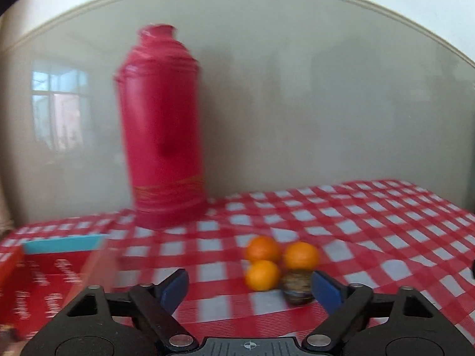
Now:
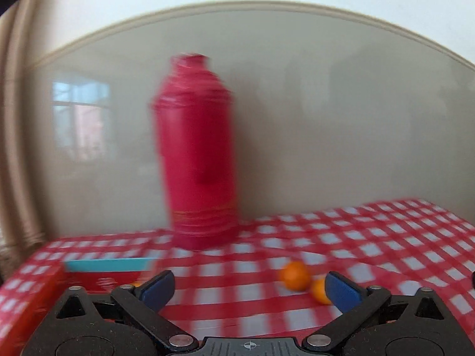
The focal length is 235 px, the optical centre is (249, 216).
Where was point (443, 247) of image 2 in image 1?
[428, 227]
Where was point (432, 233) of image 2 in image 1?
[415, 212]
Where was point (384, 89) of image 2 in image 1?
[364, 66]
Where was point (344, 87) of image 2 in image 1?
[321, 61]
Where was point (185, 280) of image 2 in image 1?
[145, 260]
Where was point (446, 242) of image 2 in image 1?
[430, 222]
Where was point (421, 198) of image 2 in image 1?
[402, 178]
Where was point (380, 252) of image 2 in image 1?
[359, 230]
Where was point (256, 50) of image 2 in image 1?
[229, 24]
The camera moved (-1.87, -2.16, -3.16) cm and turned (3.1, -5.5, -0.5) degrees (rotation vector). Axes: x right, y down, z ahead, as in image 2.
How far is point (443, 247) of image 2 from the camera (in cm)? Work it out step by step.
Match in image 1: (428, 227)
Lens distortion: too large to triangulate
Depth by eye ≈ 33.6 cm
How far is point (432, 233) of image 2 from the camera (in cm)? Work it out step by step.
Match in image 1: (415, 212)
Lens distortion: too large to triangulate
Depth by eye ≈ 39.1 cm
